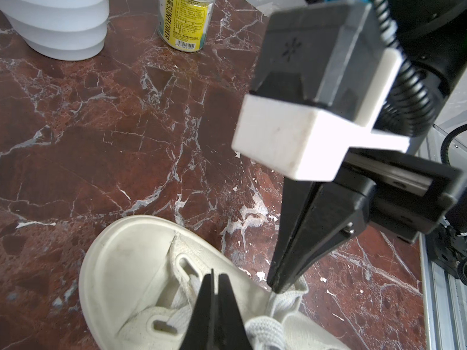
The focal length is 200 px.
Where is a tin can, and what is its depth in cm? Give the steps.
Pixel: (185, 12)
Edge pixels: (159, 22), (208, 24)
Size in pixels = sqrt((208 - 159)^2 + (24 - 22)^2) = 49 px
Actual size ≈ 7.6 cm
Distance from the camera = focal length * actual size / size in pixels = 200 * 7.6 / 49 = 31.0 cm
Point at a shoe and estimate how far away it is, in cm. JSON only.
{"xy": [148, 262], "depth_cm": 13.9}
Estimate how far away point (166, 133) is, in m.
0.254
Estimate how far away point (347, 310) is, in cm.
22.6
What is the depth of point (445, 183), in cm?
9.2
